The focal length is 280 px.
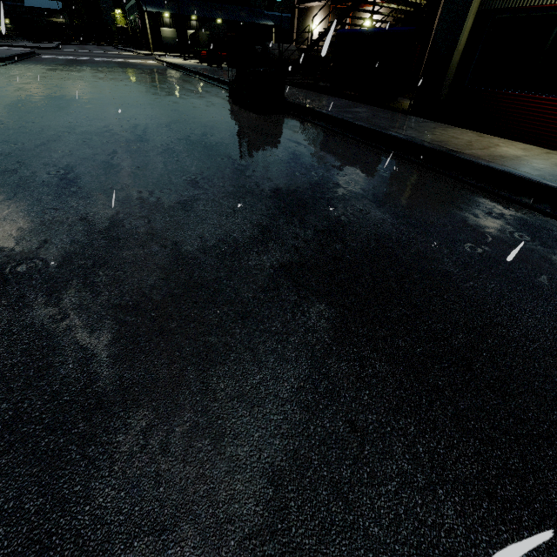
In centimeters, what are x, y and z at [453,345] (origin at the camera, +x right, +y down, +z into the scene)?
(129, 49, 205)

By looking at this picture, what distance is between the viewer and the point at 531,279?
2750 millimetres

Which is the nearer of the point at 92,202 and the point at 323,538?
the point at 323,538

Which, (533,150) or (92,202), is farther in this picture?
(533,150)

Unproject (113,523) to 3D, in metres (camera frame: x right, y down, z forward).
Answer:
(-0.70, 1.04, 1.19)

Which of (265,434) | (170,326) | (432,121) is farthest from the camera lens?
(432,121)

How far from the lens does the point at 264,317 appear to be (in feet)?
7.08

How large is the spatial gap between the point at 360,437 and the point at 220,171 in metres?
4.36

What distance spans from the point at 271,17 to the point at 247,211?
8255 cm

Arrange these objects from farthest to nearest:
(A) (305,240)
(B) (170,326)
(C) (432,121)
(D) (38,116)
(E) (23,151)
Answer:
(C) (432,121) > (D) (38,116) > (E) (23,151) > (A) (305,240) > (B) (170,326)

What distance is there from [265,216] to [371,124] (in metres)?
5.57

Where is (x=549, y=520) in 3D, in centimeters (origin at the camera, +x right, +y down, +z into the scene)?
(125, 111, 128)

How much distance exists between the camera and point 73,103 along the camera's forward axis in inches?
341

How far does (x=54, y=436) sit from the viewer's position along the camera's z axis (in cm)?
143

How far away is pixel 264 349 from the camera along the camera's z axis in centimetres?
192

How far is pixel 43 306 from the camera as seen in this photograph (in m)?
2.11

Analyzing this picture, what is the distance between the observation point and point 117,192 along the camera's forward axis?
12.3ft

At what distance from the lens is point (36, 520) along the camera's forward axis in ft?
3.87

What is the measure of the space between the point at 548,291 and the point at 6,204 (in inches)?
232

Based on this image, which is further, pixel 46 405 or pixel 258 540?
pixel 46 405

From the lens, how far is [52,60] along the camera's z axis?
22.8 m

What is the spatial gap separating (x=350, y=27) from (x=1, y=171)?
2544 cm

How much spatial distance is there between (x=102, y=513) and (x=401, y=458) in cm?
143
